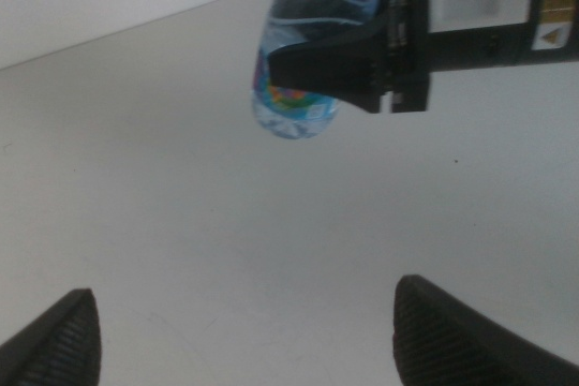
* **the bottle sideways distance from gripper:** 3.2 centimetres to the right
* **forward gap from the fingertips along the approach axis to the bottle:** 19.8 centimetres
